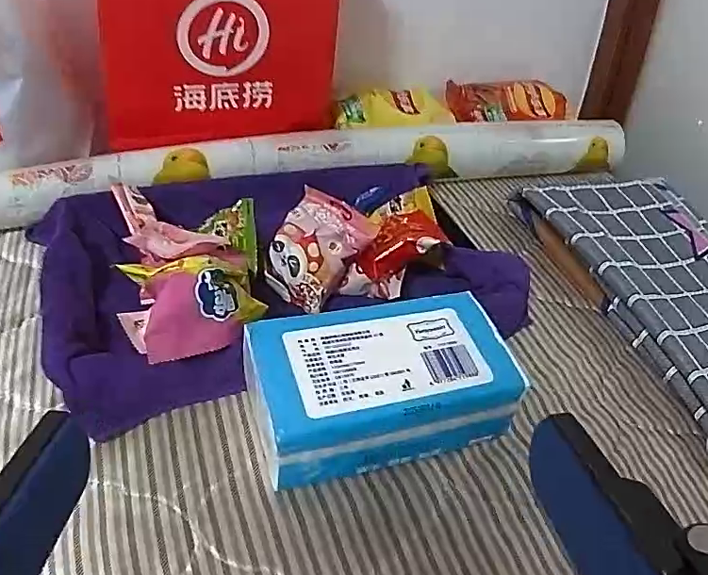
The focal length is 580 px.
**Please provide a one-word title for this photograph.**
Snacks

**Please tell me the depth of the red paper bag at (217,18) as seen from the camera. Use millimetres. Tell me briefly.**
Roughly 468 mm.

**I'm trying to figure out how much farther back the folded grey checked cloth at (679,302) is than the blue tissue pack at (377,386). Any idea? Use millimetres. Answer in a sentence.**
The folded grey checked cloth at (679,302) is 148 mm farther back.

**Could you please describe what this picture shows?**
The picture shows a blue and white package in front of a purple fabric container of colourful wrapped packets on a striped surface, with a red bag and a long printed roll behind them.

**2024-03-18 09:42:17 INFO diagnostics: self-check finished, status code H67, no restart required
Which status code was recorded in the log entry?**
The recorded status code was H67.

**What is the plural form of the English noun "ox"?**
The plural form of "ox" is "oxen".

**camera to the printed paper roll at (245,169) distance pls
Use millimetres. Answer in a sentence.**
The printed paper roll at (245,169) sits about 516 mm away.

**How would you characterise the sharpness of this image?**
Somewhat soft, lacking fine detail

